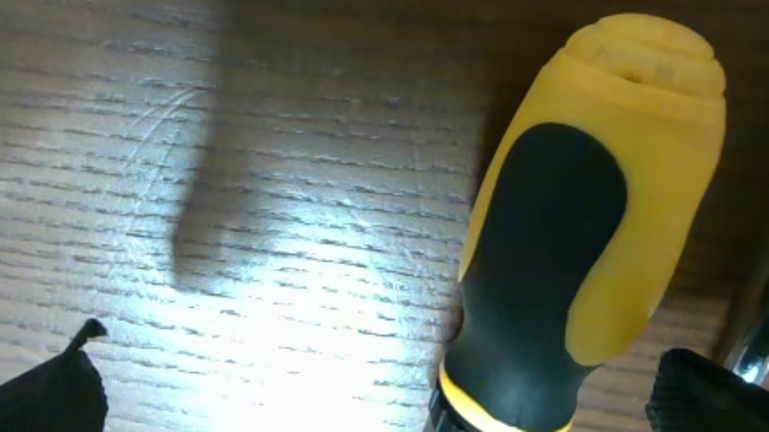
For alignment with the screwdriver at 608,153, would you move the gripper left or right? right
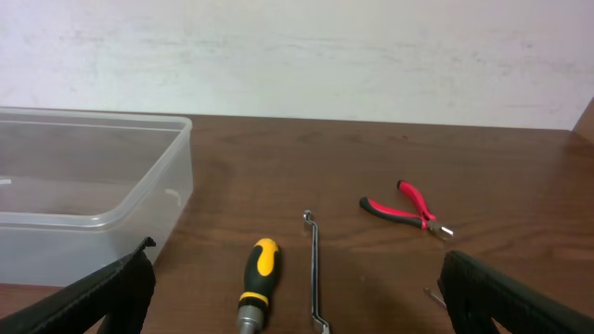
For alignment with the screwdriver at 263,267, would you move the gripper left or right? left
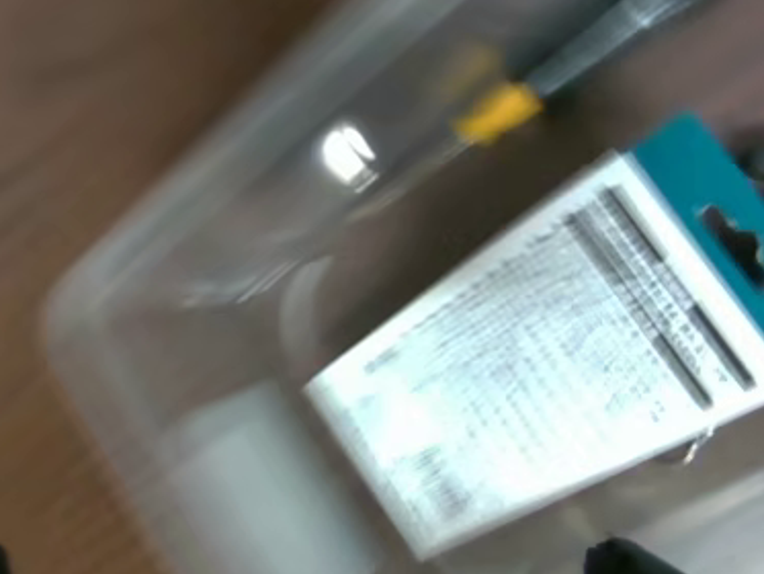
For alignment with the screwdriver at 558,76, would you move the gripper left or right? right
